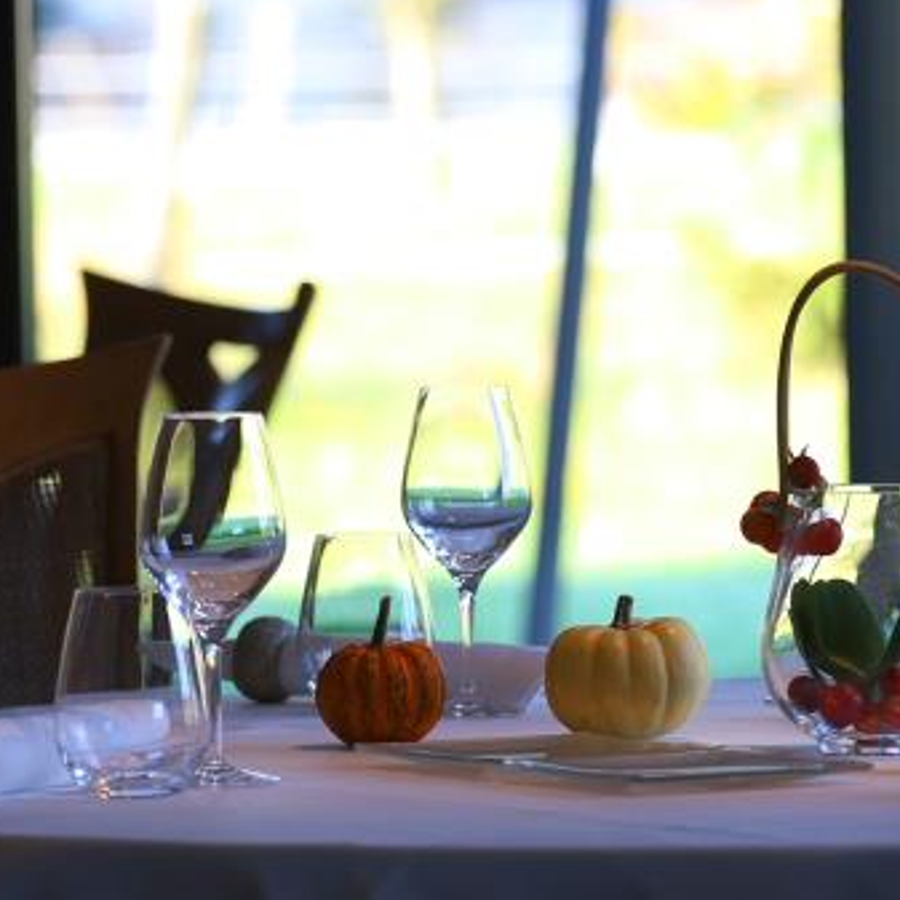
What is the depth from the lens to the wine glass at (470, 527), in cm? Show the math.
Opposite edges: (460, 380), (474, 715)
Physical size across the line of sight ≈ 21.3 cm
Apparent size = sqrt((474 - 460)^2 + (715 - 380)^2) = 335 px
Focal length ≈ 5370 px
Depth = focal length * physical size / apparent size = 5370 * 21.3 / 335 = 341.4 cm
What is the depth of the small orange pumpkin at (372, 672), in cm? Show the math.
Opposite edges: (428, 643), (338, 741)
Physical size across the line of sight ≈ 7.9 cm
Apparent size = sqrt((428 - 338)^2 + (741 - 643)^2) = 133 px
Depth = focal length * physical size / apparent size = 5370 * 7.9 / 133 = 319.0 cm
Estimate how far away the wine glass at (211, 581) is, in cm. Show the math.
Opposite edges: (214, 411), (214, 784)
Physical size across the line of sight ≈ 21.4 cm
Apparent size = 784 - 411 = 373 px
Depth = focal length * physical size / apparent size = 5370 * 21.4 / 373 = 308.1 cm
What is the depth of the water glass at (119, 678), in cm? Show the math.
Opposite edges: (128, 585), (128, 798)
Physical size across the line of sight ≈ 11.7 cm
Apparent size = 798 - 585 = 213 px
Depth = focal length * physical size / apparent size = 5370 * 11.7 / 213 = 295.0 cm
